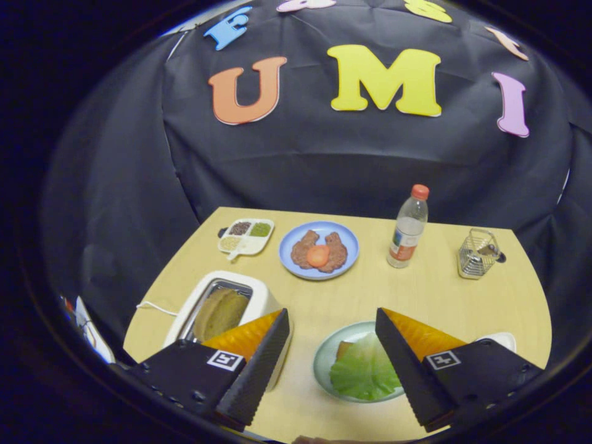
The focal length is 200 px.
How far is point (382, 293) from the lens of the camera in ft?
1.23

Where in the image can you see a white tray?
(502,338)

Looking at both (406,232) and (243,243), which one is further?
(243,243)

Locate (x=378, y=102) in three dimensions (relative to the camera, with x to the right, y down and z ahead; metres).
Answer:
(0.227, -0.428, 0.461)

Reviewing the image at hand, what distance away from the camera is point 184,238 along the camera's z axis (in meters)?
0.88

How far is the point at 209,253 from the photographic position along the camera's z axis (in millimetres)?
570

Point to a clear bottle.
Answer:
(408, 228)

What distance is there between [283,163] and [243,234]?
31.5 cm

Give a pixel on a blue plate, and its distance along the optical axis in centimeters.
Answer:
(351,247), 48.8 centimeters

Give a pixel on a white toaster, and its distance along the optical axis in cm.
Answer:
(261, 300), 24.0 cm

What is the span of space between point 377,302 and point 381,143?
1.740 feet

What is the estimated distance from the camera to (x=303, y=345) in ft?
1.00

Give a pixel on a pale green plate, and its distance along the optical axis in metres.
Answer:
(324, 354), 0.272 metres

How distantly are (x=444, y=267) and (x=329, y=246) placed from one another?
0.31 m

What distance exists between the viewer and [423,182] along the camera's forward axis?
56.7 centimetres

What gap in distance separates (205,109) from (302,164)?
0.50m

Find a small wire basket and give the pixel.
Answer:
[477, 254]

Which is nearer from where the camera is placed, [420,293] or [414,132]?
[420,293]

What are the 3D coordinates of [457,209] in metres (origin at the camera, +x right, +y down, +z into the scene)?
(0.617, -0.058, 0.579)

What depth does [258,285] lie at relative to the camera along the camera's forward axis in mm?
260

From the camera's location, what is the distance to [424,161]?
52.3cm

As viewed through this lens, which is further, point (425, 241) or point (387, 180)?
point (387, 180)

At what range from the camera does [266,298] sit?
244mm
